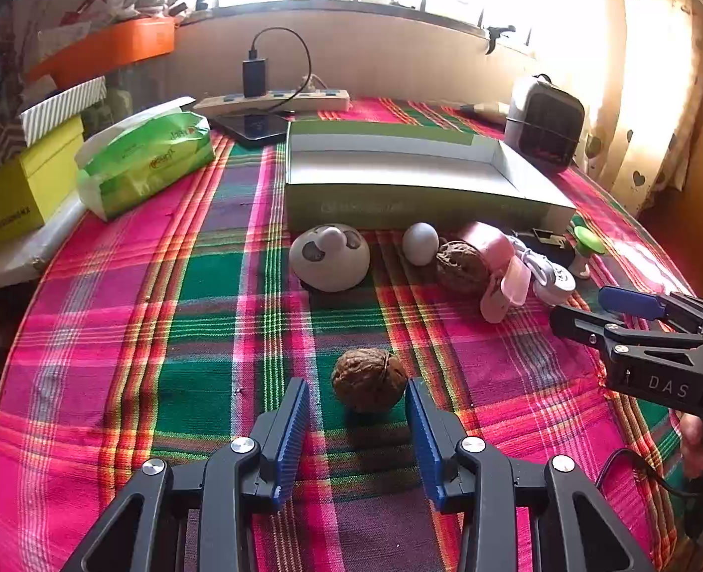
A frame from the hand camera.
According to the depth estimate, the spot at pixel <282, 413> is 9.1cm from the camera.
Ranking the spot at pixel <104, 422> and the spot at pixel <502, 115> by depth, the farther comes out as the spot at pixel <502, 115>.
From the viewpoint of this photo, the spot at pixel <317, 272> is 15.8cm away.
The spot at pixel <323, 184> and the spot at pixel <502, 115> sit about 52.0cm from each other.
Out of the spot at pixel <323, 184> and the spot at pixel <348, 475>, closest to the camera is the spot at pixel <348, 475>.
